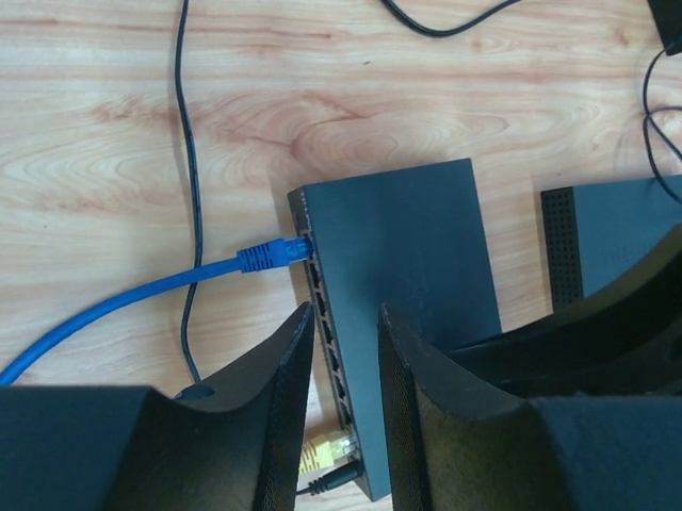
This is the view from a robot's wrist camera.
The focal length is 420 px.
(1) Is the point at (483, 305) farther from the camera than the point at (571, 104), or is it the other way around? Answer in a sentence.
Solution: Of the point at (483, 305) and the point at (571, 104), the one farther from the camera is the point at (571, 104).
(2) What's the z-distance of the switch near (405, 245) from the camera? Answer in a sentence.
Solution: From the viewpoint of this photo, the switch near (405, 245) is 21.1 cm away.
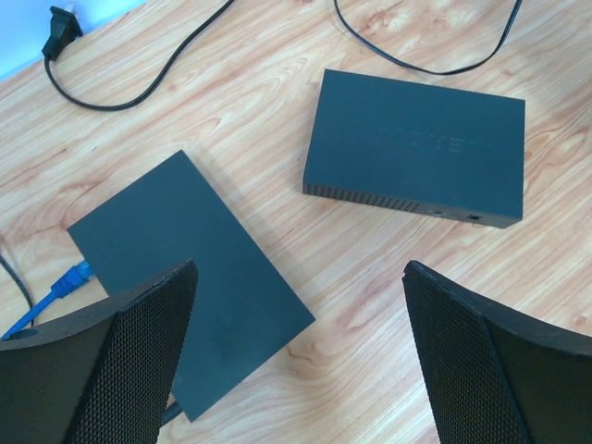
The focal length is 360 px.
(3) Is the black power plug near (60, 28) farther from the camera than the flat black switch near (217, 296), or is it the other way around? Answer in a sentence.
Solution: Of the black power plug near (60, 28) and the flat black switch near (217, 296), the one farther from the camera is the black power plug.
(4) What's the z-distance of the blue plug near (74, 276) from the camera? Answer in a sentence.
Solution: From the viewpoint of this photo, the blue plug near (74, 276) is 25.0 cm away.
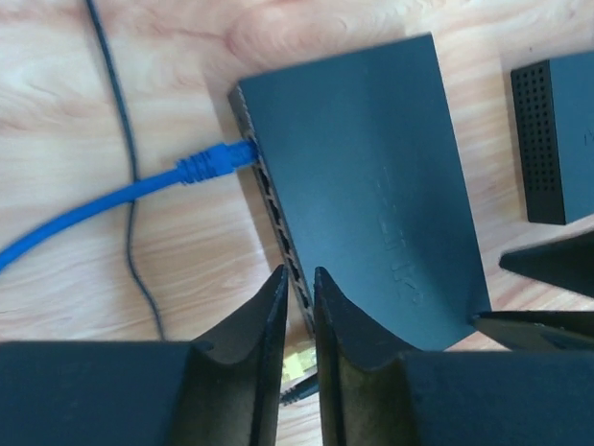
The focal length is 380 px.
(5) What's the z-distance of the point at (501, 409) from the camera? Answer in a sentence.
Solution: From the viewpoint of this photo, the point at (501, 409) is 3.0 cm away.
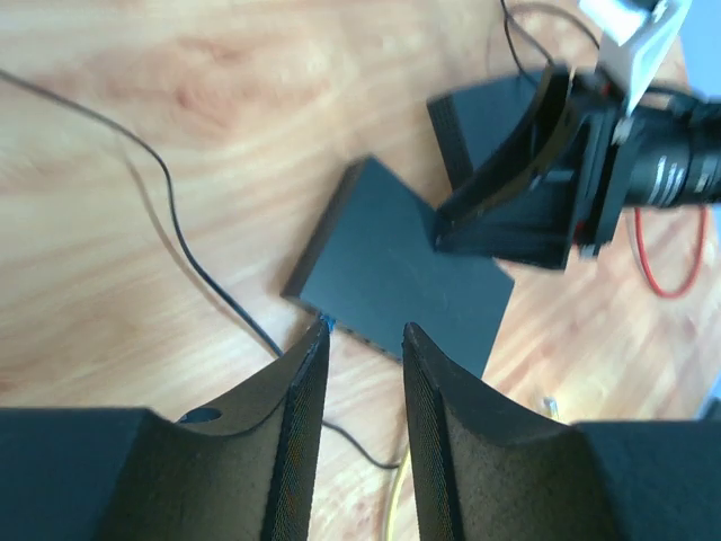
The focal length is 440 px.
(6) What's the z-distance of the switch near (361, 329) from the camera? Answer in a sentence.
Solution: From the viewpoint of this photo, the switch near (361, 329) is 26.1 cm away.
